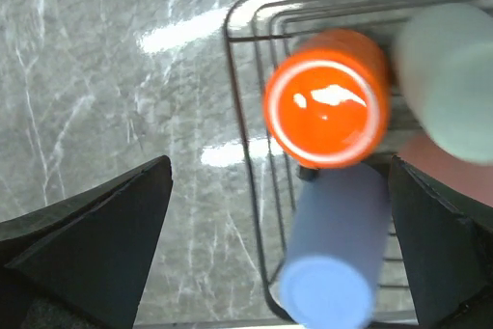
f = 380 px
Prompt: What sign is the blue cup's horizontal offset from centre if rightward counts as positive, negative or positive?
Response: positive

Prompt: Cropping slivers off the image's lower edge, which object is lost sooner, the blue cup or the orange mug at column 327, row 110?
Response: the blue cup

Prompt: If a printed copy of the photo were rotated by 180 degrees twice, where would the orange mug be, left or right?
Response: right

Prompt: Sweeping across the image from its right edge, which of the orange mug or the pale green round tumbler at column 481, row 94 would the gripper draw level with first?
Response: the pale green round tumbler

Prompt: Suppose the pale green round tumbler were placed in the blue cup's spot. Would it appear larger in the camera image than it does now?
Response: no

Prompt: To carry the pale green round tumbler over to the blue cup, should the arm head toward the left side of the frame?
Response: yes

